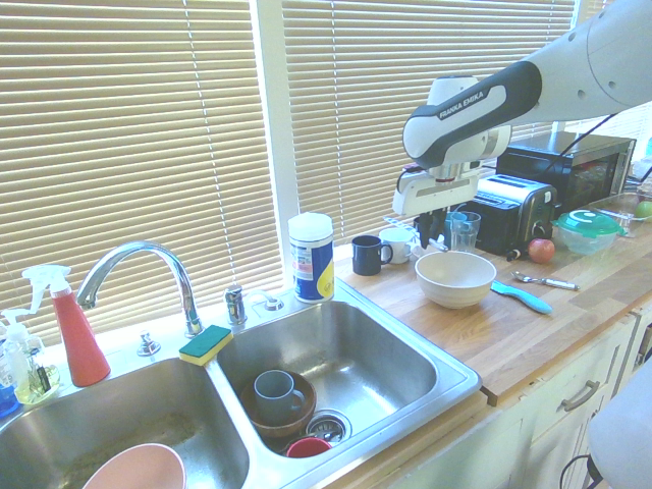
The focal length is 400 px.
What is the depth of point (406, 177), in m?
0.76
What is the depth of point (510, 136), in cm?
64.6
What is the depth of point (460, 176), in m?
0.80
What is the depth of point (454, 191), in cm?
82.3
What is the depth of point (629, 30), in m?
0.38
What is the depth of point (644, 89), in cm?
39.8
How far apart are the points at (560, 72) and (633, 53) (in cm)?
6.9
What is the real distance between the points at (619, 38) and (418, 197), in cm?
42.4
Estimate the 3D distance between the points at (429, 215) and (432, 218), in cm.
1.4
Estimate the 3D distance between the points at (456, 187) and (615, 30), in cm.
44.3
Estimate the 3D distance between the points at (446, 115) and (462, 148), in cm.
8.0
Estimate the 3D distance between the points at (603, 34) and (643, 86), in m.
0.07
